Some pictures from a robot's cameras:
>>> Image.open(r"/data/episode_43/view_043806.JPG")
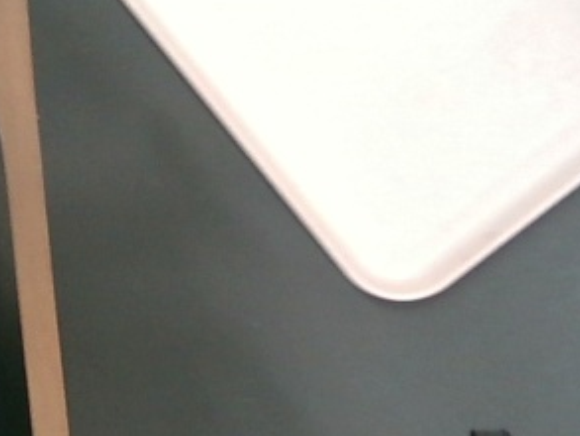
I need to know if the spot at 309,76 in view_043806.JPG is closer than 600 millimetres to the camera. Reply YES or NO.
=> YES
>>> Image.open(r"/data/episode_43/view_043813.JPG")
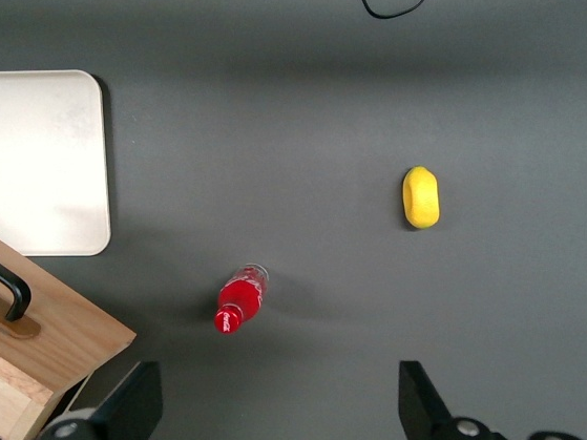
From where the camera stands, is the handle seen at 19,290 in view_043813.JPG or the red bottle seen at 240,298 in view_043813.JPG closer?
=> the handle
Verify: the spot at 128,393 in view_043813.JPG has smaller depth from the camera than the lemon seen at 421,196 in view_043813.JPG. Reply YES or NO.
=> YES
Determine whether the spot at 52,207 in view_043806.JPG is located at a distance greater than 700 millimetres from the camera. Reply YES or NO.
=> NO
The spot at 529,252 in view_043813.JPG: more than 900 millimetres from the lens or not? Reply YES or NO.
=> NO
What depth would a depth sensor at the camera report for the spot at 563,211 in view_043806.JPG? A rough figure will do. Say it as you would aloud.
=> three hundred eighty-two millimetres
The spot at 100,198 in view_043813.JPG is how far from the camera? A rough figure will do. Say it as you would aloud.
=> six hundred eleven millimetres
